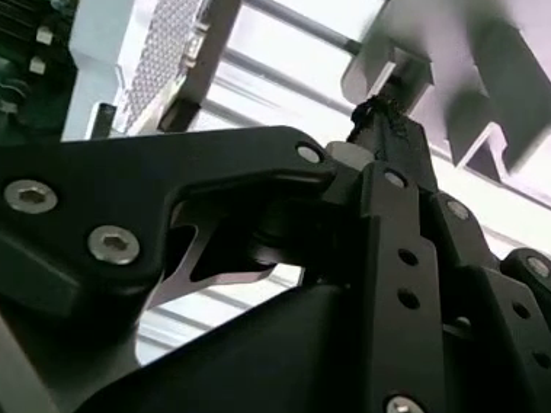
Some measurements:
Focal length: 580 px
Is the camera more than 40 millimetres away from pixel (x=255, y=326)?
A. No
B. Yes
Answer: B.
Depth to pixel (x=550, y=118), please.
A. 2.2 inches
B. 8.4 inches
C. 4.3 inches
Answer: B.
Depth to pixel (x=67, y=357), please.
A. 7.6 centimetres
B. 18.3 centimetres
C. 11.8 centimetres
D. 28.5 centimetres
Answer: A.
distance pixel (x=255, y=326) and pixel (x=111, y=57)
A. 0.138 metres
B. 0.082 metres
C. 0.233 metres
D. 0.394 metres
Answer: A.
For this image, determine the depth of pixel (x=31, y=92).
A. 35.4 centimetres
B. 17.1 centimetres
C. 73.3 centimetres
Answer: A.
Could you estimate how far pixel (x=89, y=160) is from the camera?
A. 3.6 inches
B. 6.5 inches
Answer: A.
